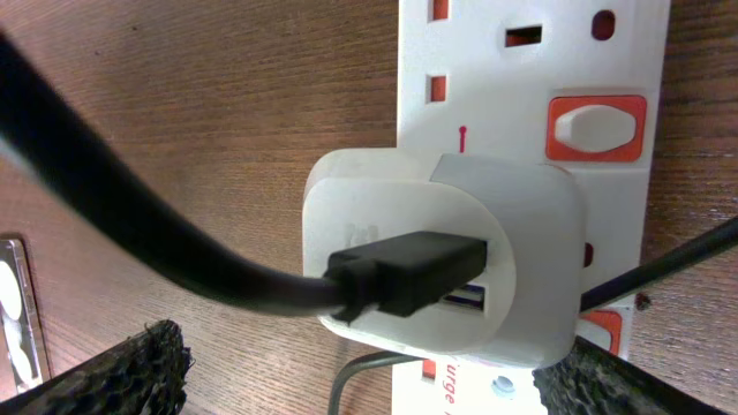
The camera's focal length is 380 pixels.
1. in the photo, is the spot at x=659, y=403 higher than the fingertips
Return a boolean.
False
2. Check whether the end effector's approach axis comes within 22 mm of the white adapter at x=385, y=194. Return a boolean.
False
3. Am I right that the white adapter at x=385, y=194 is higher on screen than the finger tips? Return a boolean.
True
